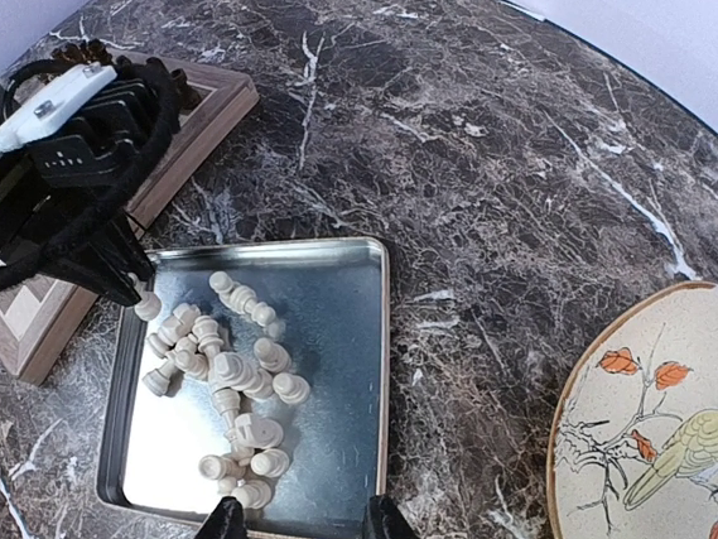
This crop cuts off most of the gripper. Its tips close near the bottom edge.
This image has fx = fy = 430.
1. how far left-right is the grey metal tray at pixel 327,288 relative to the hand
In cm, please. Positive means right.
+1.3
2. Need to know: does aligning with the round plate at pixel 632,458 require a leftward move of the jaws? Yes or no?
no
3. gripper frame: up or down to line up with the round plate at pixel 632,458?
down
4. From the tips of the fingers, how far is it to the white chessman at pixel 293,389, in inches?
4.9
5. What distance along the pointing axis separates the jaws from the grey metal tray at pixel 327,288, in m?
0.168
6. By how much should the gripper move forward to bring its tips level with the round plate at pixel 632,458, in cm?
5.4
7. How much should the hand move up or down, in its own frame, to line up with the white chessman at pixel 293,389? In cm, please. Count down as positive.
+5.0
